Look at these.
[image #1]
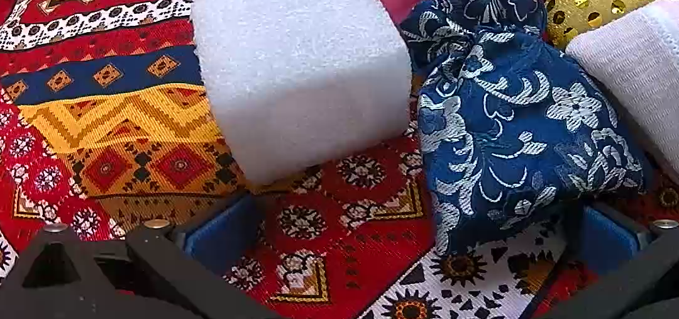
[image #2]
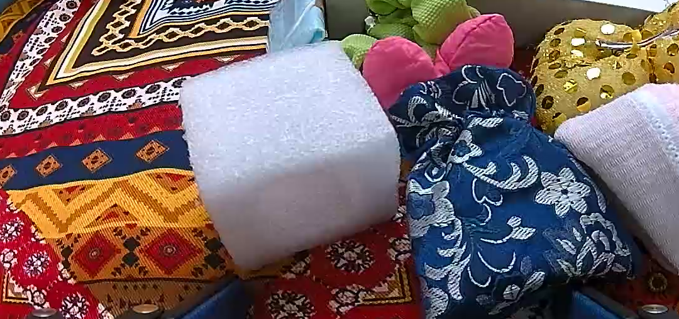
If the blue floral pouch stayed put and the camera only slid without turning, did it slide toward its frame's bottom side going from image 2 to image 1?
yes
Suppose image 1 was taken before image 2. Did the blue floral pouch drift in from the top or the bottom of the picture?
the top
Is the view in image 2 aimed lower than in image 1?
no
